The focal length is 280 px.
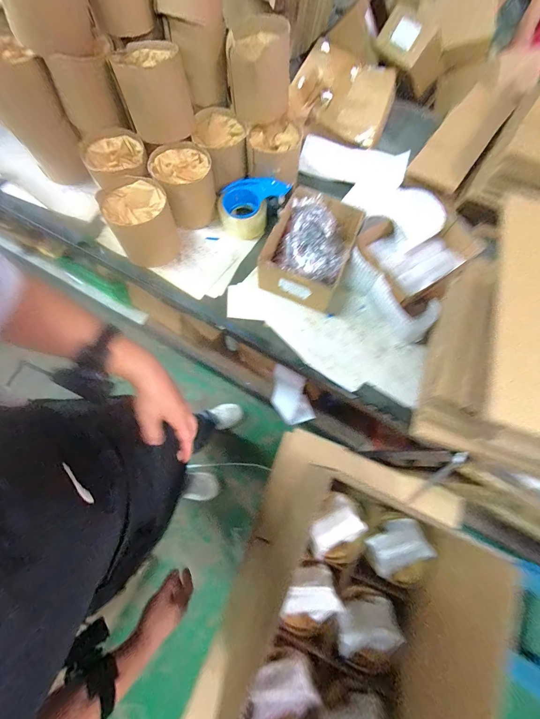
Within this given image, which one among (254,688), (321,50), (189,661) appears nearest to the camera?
(254,688)

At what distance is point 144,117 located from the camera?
1.825 feet

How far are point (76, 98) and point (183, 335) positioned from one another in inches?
23.19

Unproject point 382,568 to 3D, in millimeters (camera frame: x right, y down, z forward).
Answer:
(199, 371, 497)

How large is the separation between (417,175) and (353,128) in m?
0.225

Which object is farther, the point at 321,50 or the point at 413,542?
the point at 321,50

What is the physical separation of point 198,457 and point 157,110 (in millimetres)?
1094

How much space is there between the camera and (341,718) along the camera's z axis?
0.440 metres

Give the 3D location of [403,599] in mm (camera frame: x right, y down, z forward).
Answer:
(232, 417, 486)

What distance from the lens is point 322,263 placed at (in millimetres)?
532

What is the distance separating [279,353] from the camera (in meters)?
0.556

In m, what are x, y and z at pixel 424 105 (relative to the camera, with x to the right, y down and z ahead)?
(0.472, -0.778, 0.856)

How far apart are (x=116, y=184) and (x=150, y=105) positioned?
0.578 feet

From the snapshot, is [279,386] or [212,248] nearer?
[212,248]

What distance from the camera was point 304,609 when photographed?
47.6cm

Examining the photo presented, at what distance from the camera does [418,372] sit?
1.745 feet

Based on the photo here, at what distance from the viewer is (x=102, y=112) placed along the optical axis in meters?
0.577

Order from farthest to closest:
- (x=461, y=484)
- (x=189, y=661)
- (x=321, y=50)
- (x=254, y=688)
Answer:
(x=189, y=661)
(x=321, y=50)
(x=461, y=484)
(x=254, y=688)

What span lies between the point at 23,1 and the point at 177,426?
0.891 meters

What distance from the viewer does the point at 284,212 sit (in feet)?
1.814

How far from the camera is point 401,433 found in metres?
0.789

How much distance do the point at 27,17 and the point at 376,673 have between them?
1415 millimetres

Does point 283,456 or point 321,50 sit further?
point 321,50
